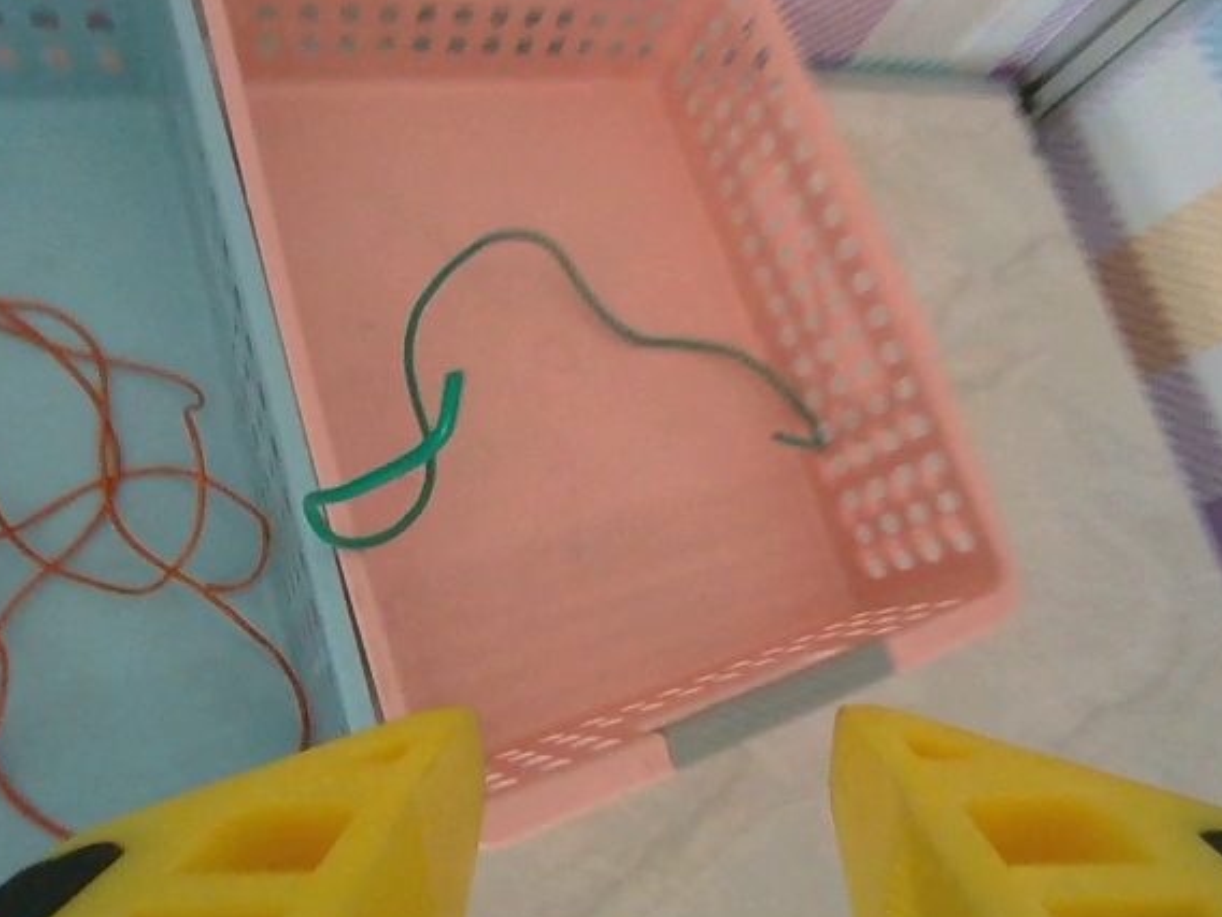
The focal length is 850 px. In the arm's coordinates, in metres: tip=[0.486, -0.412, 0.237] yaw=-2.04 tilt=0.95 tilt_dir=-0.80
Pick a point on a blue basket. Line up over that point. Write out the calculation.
Blue basket: at (110, 207)
Where the gripper would land: (386, 789)
Error right in the image ≈ -0.115 m
Error up in the image ≈ 0.184 m
Image right, in the arm's axes = (cos(yaw), sin(yaw)) = (cos(-2.04), sin(-2.04)) = (-0.452, -0.892)
Image up, in the arm's axes = (-sin(yaw), cos(yaw)) = (0.892, -0.452)
Move = error right × image right + error up × image up = -0.115 × (-0.452, -0.892) + 0.184 × (0.892, -0.452) = (0.216, 0.019) m
Target = tip + move = (0.486, -0.412) + (0.216, 0.019) = (0.702, -0.393) m
Length of the move = √(0.216² + 0.019²) = 0.217 m
Lined up before moving (within 0.02 m)? 0.217 ≥ 0.02, so no
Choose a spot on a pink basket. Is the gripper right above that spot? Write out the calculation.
Pink basket: at (622, 562)
Where the gripper would land: (386, 789)
Error right in the image ≈ 0.077 m
Error up in the image ≈ 0.080 m
Image right, in the arm's axes = (cos(yaw), sin(yaw)) = (cos(-2.04), sin(-2.04)) = (-0.452, -0.892)
Image up, in the arm's axes = (-sin(yaw), cos(yaw)) = (0.892, -0.452)
Move = error right × image right + error up × image up = 0.077 × (-0.452, -0.892) + 0.080 × (0.892, -0.452) = (0.037, -0.105) m
Target = tip + move = (0.486, -0.412) + (0.037, -0.105) = (0.523, -0.517) m
Length of the move = √(0.037² + (-0.105)²) = 0.111 m
Lined up (within 0.02 m)? 0.111 ≥ 0.02, so no
